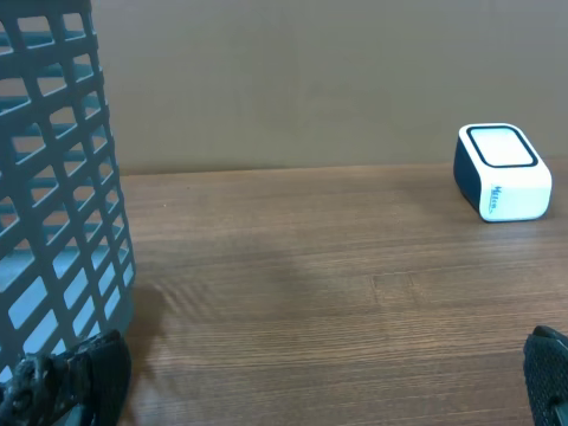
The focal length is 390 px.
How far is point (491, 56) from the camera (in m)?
0.566
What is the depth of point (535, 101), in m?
0.605
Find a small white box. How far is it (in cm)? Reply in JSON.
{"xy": [502, 176], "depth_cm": 44.9}
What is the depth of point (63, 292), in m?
0.217
